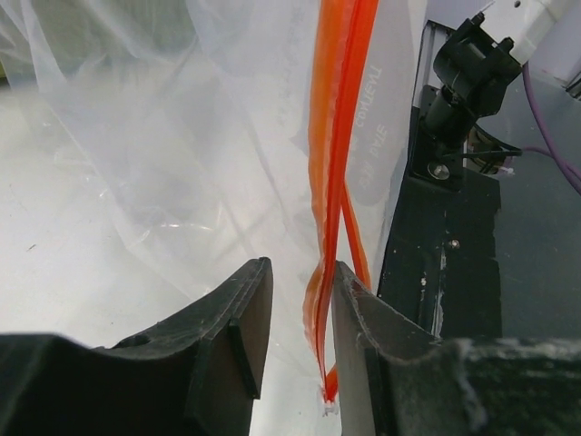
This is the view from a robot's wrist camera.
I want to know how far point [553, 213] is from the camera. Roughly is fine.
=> Approximately 19 inches.
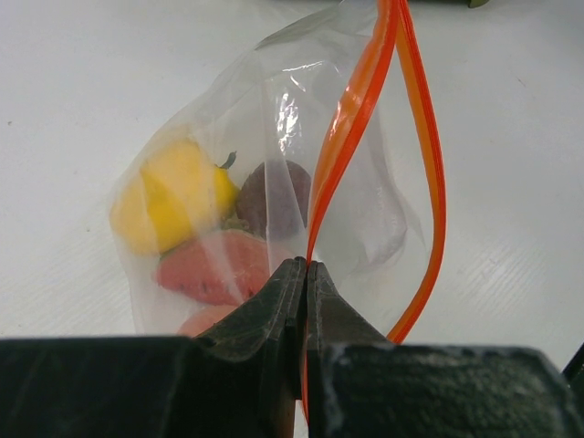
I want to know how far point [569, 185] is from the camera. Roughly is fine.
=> Approximately 15 inches.
